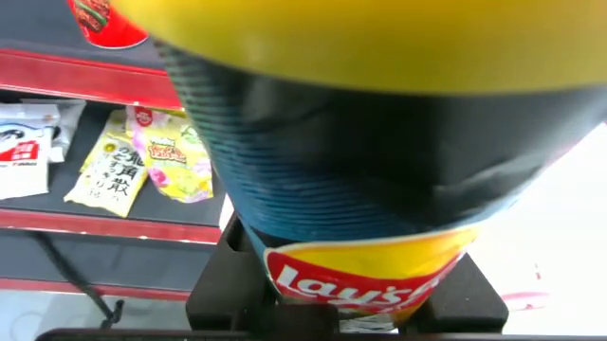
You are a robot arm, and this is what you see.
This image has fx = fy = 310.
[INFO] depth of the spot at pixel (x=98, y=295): 95.8 cm.
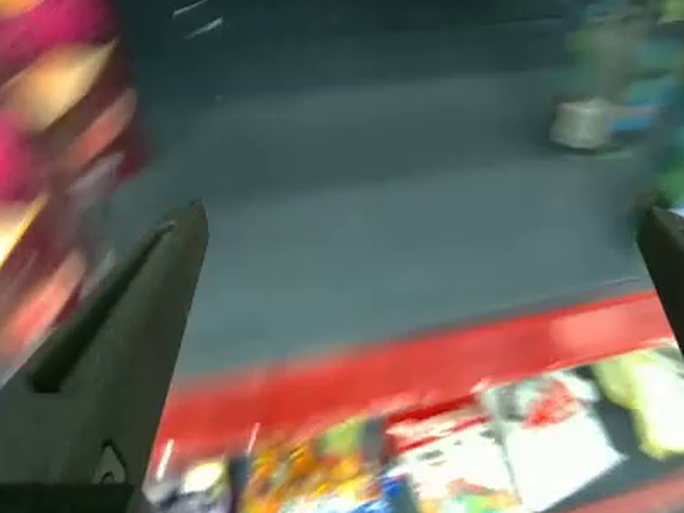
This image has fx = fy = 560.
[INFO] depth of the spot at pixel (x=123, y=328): 8.9 cm.
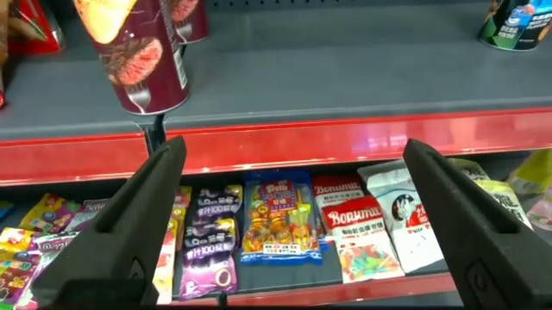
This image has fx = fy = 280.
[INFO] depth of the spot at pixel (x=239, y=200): 66.8 cm.
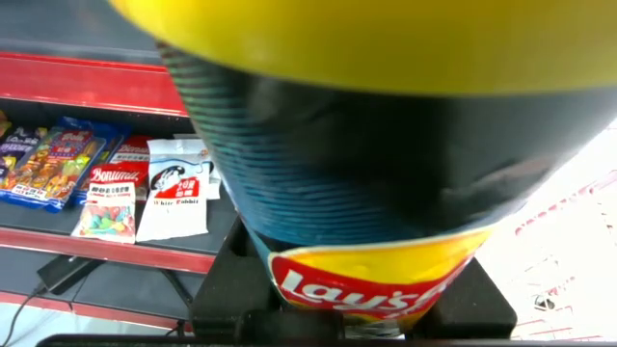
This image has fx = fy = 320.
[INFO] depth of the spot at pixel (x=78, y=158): 69.9 cm.
